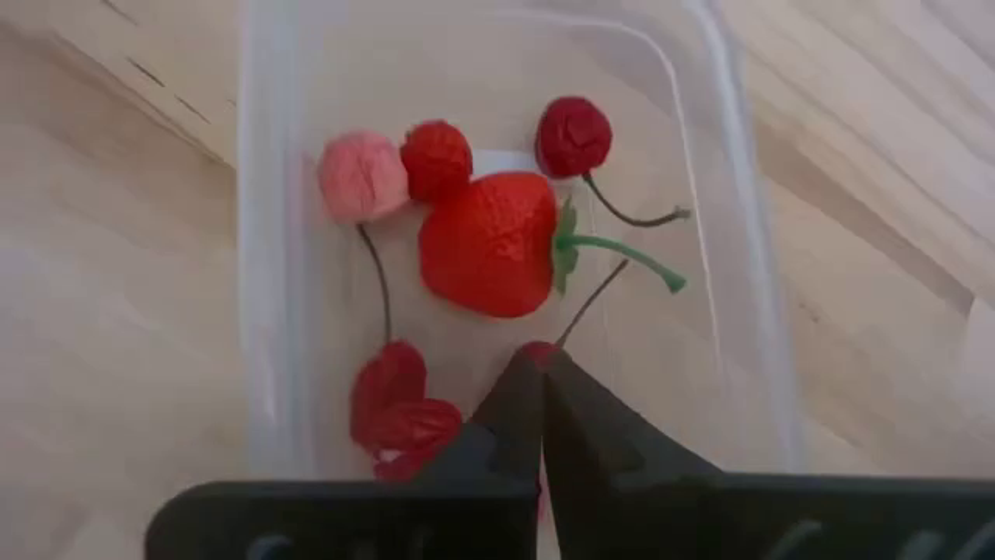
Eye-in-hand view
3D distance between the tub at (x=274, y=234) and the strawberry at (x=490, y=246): 0.068 m
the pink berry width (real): 0.024 m
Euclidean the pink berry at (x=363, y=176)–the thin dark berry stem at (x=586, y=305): 0.085 m
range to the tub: 0.152 m
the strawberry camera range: 0.133 m
